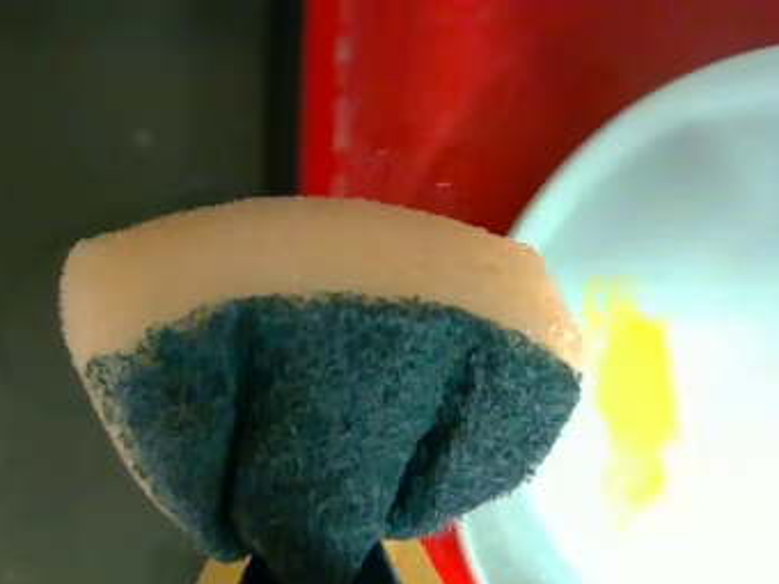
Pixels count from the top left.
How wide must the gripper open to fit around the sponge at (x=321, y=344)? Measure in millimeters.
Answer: 44mm
